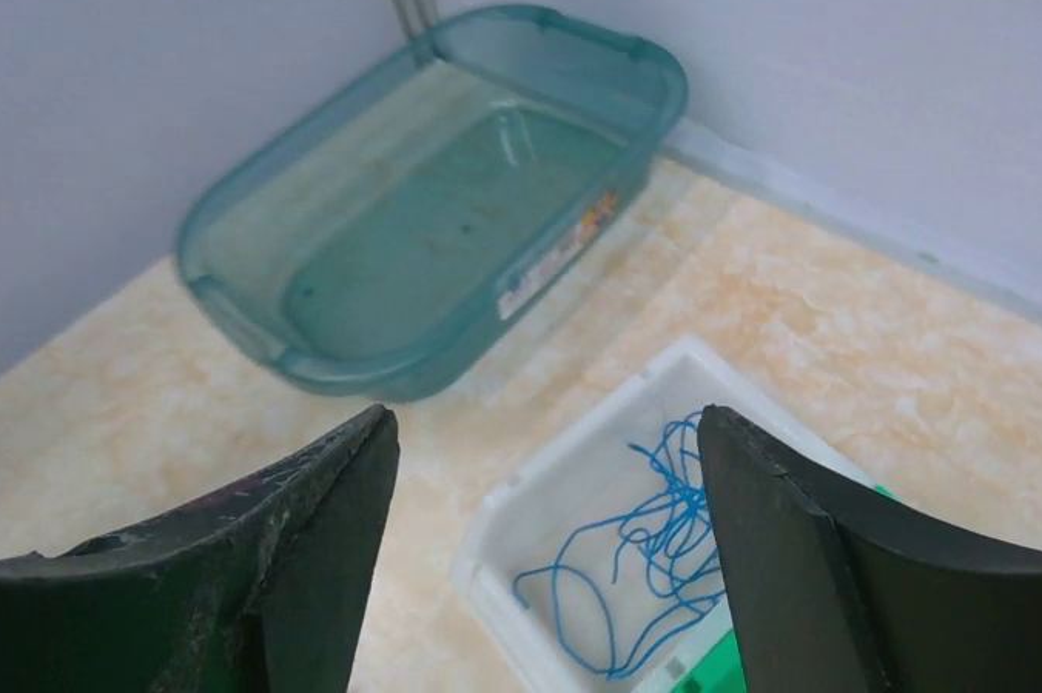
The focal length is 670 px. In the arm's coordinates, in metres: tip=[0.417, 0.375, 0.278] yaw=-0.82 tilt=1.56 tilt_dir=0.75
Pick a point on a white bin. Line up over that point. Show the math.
White bin: pixel (584, 478)
Going straight down, the gripper lands at: (614, 676)
Error right in the picture ≈ -0.009 m
Error up in the picture ≈ 0.092 m
Picture right, in the arm's axes = (cos(yaw), sin(yaw)) = (cos(-0.82), sin(-0.82)) = (0.682, -0.731)
Picture up, in the arm's axes = (-sin(yaw), cos(yaw)) = (0.731, 0.682)
Move = error right * picture right + error up * picture up = -0.009 * (0.682, -0.731) + 0.092 * (0.731, 0.682) = (0.061, 0.069) m
New position = tip + move = (0.417, 0.375) + (0.061, 0.069) = (0.478, 0.444) m
Length of the move = sqrt(0.061^2 + 0.069^2) = 0.092 m
Lined up before the move (within 0.02 m)? 0.092 >= 0.02, so no
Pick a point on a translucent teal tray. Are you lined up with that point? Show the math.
Translucent teal tray: pixel (375, 245)
Going straight down, the gripper lands at: (614, 676)
Error right in the picture ≈ -0.178 m
Error up in the picture ≈ 0.319 m
Picture right, in the arm's axes = (cos(yaw), sin(yaw)) = (cos(-0.82), sin(-0.82)) = (0.682, -0.731)
Picture up, in the arm's axes = (-sin(yaw), cos(yaw)) = (0.731, 0.682)
Move = error right * picture right + error up * picture up = -0.178 * (0.682, -0.731) + 0.319 * (0.731, 0.682) = (0.112, 0.348) m
New position = tip + move = (0.417, 0.375) + (0.112, 0.348) = (0.529, 0.723) m
Length of the move = sqrt(0.112^2 + 0.348^2) = 0.366 m
Lined up (within 0.02 m)? 0.366 >= 0.02, so no
